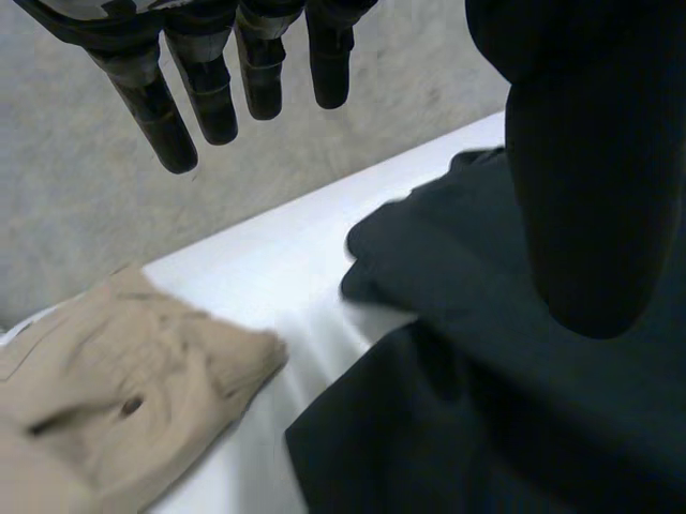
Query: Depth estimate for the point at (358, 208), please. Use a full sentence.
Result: The scene depth at the point at (358, 208) is 548 millimeters.
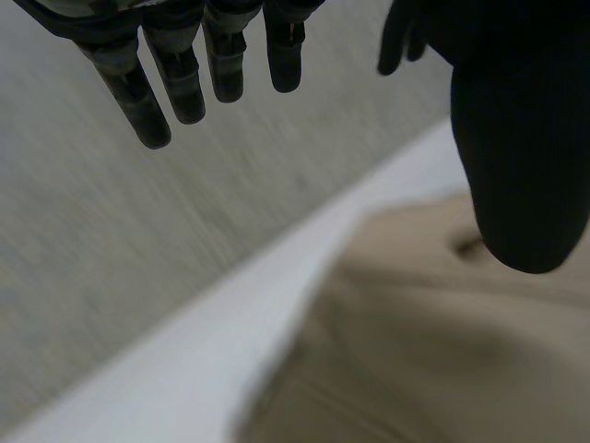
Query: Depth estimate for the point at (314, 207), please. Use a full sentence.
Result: The scene depth at the point at (314, 207) is 735 millimeters.
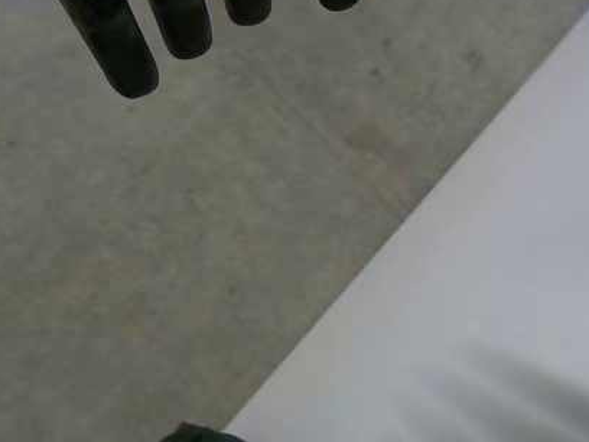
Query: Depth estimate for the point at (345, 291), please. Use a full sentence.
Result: The scene depth at the point at (345, 291) is 674 millimeters.
